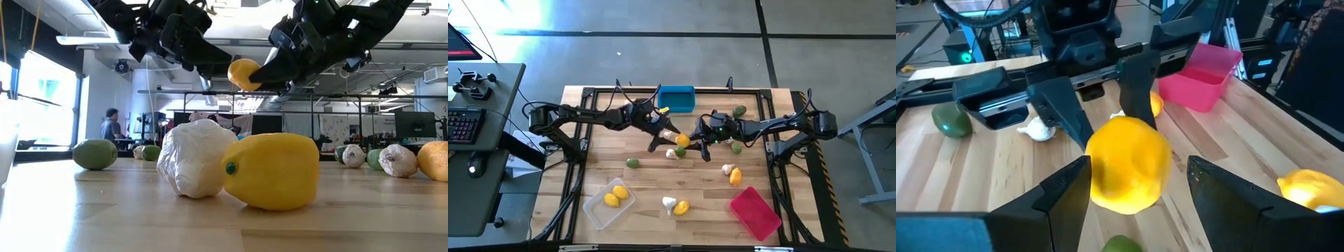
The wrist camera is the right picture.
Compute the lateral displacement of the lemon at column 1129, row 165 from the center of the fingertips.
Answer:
Left: 0.6 centimetres.
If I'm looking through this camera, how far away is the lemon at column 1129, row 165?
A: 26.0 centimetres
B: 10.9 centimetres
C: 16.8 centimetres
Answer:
B
